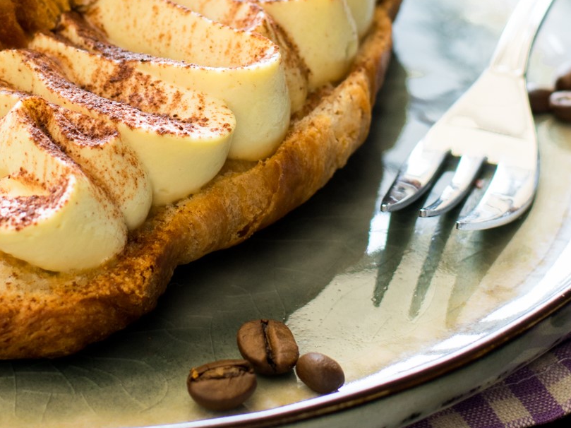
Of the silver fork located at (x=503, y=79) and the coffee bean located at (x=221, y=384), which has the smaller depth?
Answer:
Going with the coffee bean.
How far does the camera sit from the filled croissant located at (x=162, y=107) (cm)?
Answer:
That's 33.6 centimetres.
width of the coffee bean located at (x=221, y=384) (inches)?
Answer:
Around 0.3 inches, I'd say.
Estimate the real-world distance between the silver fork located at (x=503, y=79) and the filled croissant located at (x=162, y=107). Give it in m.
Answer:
~0.073 metres
